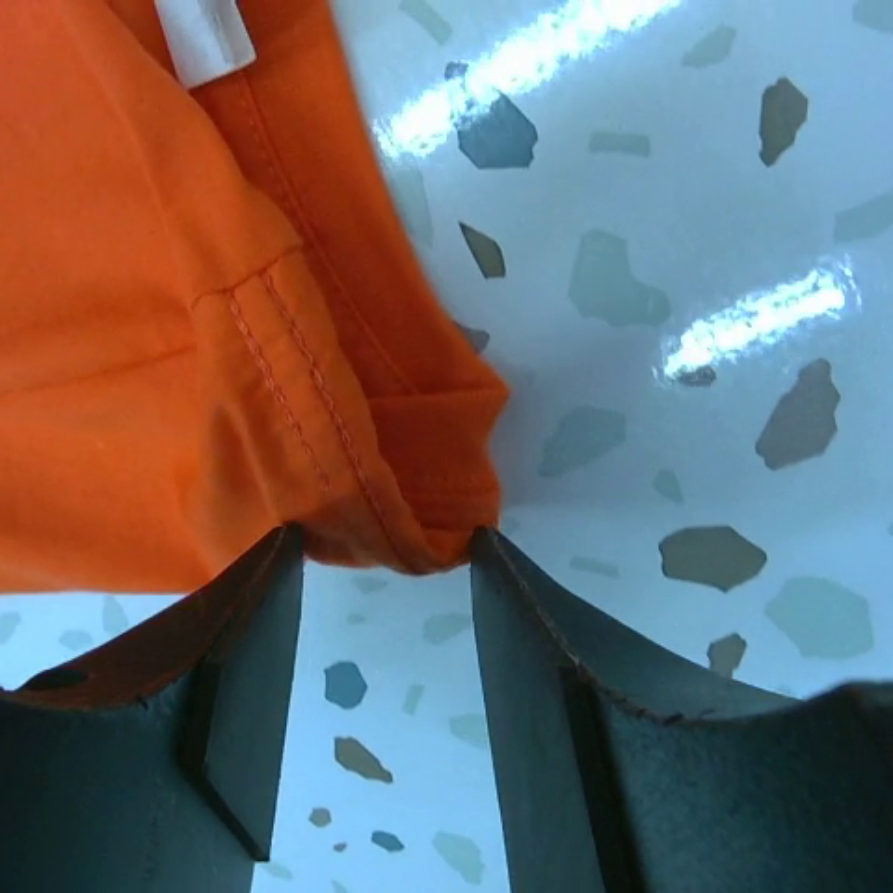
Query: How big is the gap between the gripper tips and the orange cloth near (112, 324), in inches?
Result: 2.9 inches
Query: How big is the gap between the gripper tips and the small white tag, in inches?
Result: 3.9 inches
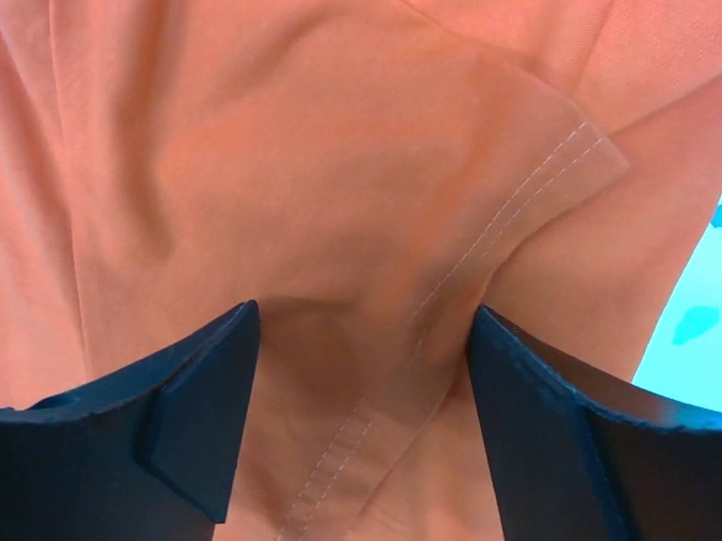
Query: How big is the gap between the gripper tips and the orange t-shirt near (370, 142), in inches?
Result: 2.0 inches
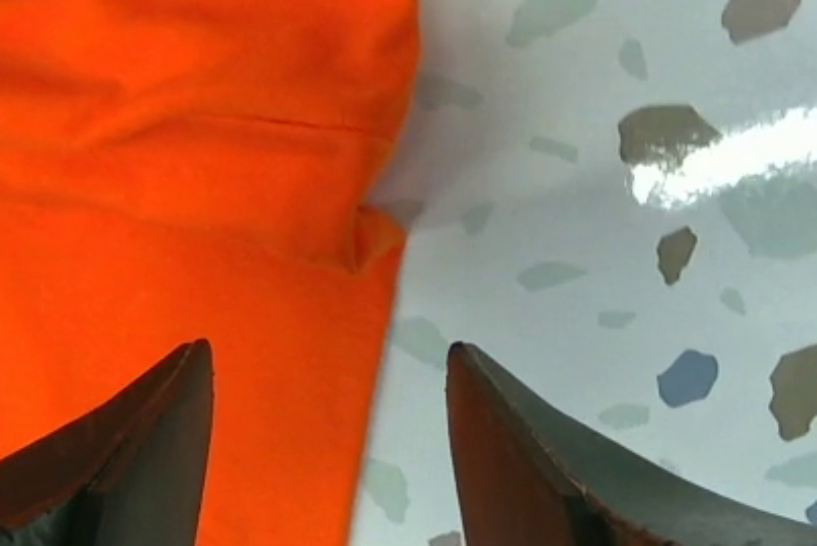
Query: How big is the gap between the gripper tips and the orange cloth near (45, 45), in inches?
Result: 4.3 inches
